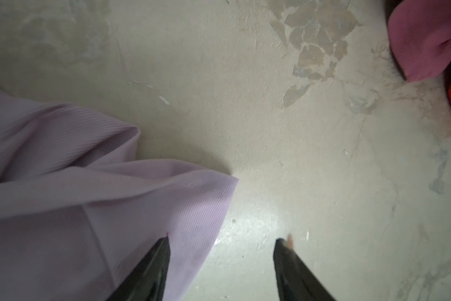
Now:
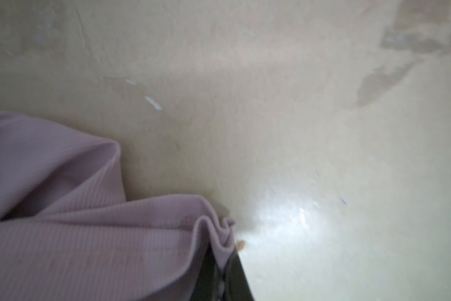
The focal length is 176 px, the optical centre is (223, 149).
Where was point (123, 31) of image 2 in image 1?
[146, 55]
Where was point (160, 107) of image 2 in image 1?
[168, 103]
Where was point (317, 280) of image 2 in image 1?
[270, 218]
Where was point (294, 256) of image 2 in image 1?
[255, 201]
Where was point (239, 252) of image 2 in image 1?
[220, 200]
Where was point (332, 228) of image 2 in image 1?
[276, 181]
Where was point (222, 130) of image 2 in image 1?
[208, 118]
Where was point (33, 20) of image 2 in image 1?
[85, 43]
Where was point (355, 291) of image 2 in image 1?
[293, 223]
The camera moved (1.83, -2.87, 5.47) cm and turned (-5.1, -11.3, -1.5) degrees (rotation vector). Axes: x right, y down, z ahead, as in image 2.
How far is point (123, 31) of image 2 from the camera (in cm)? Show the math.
In image 1: (146, 55)
Lens distortion: small, but non-square pixels can throw off triangulation
Depth ≈ 8.6 cm
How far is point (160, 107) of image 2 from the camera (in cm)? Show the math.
In image 1: (168, 103)
Lens distortion: small
Without the rotation = (168, 103) rotated by (5.1, 11.3, 1.5) degrees = (205, 87)
Parallax in x = 205 - 160 = 45 px
Pixels from centre = 205 - 223 = -18 px
Depth = (focal length * move right - pixels from centre * move ahead) / parallax = (176 * 1.83 - (-18) * 5.47) / 45 = (322.08 - (-98.46)) / 45 = 420.54 / 45 = 9.3 cm
